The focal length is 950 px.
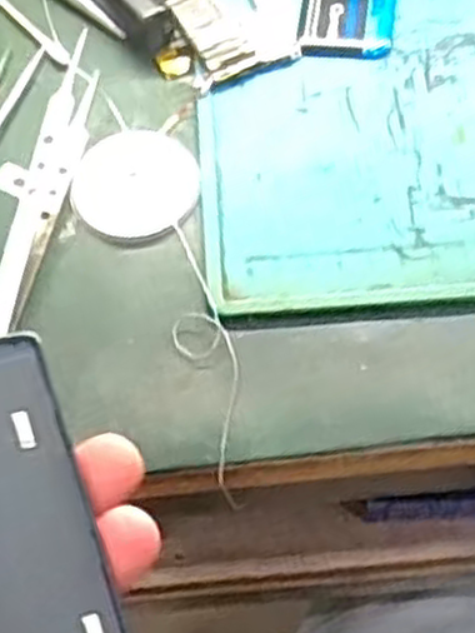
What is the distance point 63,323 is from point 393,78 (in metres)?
0.150

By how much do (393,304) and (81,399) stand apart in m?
0.104

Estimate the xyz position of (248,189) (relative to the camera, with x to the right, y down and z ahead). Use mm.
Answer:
(3, -44, 332)

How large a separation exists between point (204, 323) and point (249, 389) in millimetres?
28

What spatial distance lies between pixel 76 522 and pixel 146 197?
0.156 meters

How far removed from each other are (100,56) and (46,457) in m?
0.207

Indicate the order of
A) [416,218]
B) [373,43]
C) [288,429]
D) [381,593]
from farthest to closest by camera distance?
[381,593], [373,43], [416,218], [288,429]

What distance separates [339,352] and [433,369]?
0.095 feet

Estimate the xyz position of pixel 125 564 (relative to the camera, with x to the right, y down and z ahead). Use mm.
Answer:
(-25, 55, 209)

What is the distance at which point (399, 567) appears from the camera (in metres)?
0.426

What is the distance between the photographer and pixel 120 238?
32.9 centimetres

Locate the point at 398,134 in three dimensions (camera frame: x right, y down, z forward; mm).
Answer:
(56, -63, 342)

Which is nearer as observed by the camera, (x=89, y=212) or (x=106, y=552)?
(x=106, y=552)

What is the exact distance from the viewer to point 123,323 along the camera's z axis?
1.023ft

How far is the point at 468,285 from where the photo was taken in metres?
0.310

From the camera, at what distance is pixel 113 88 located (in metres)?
0.362

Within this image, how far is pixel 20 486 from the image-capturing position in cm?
20.5

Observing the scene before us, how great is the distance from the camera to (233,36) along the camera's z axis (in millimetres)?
357

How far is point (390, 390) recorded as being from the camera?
0.293 m

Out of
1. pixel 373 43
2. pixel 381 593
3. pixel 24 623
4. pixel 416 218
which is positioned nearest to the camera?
pixel 24 623

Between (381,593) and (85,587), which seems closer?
(85,587)

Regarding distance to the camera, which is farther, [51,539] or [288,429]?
[288,429]

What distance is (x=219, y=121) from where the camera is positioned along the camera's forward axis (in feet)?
1.141
